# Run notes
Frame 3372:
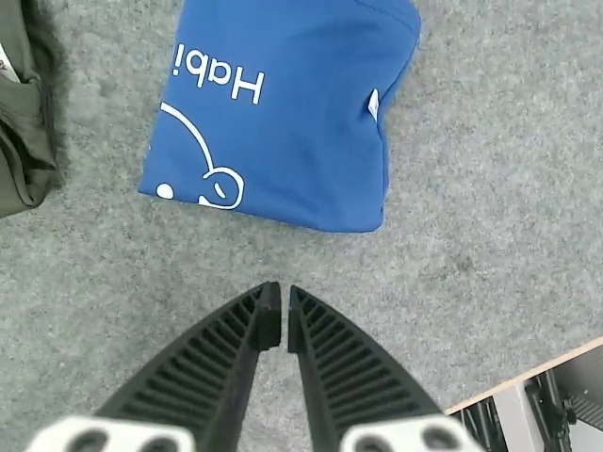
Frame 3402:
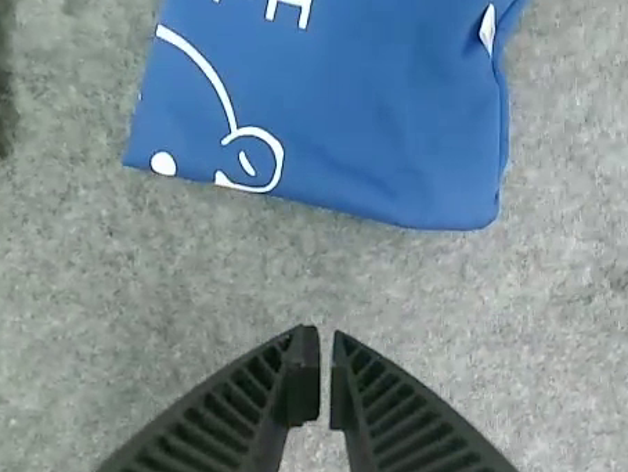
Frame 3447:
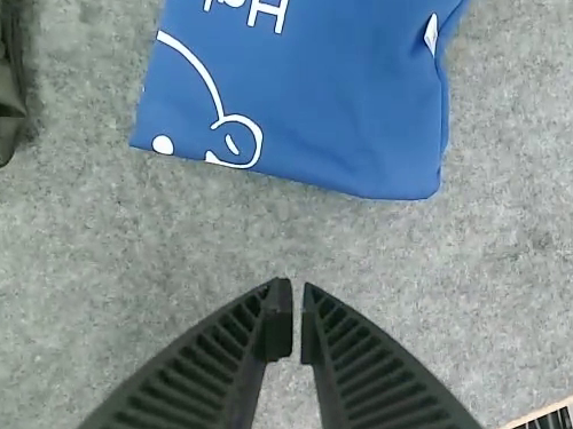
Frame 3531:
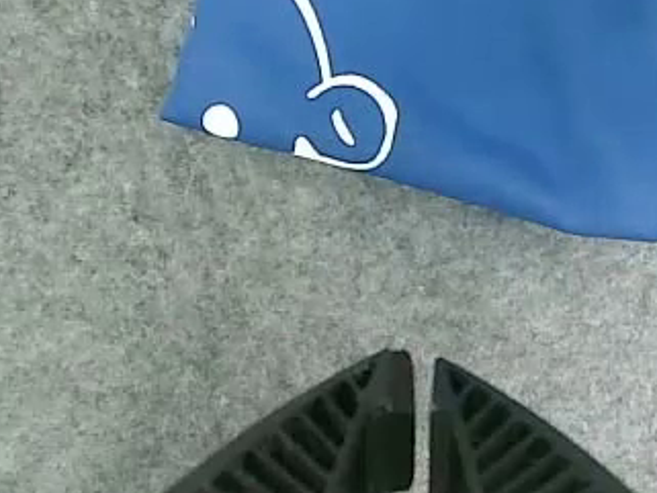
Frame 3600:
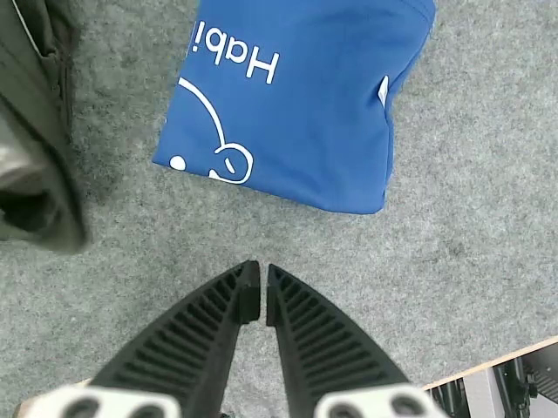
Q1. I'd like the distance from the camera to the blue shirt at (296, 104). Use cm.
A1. 25.4 centimeters

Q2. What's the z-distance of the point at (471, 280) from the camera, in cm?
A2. 31.7 centimeters

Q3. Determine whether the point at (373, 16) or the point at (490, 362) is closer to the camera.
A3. The point at (373, 16)

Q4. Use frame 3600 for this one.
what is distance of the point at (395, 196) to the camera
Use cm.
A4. 29.7 centimeters

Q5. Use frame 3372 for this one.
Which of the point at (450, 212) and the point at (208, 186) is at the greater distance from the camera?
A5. The point at (450, 212)

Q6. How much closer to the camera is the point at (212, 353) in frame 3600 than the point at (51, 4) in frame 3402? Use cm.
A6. 16.3 centimeters

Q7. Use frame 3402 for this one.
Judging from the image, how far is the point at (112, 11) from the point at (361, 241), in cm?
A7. 13.8 centimeters

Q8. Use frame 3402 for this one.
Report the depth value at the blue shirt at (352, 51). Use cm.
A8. 25.1 centimeters

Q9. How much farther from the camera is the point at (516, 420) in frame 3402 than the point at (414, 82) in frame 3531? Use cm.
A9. 4.3 centimeters

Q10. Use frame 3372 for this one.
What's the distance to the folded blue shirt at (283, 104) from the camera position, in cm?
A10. 26.5 centimeters

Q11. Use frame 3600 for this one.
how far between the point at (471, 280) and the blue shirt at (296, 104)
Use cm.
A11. 19.9 centimeters

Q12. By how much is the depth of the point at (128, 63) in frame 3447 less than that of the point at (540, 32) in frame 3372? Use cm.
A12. 6.6 centimeters

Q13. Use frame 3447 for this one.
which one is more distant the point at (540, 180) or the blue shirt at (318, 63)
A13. The point at (540, 180)

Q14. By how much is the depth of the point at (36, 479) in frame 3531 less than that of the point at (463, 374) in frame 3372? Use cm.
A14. 4.7 centimeters

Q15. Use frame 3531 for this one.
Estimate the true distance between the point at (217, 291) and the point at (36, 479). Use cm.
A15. 7.3 centimeters

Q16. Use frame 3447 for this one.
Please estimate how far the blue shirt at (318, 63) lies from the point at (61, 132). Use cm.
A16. 12.8 centimeters

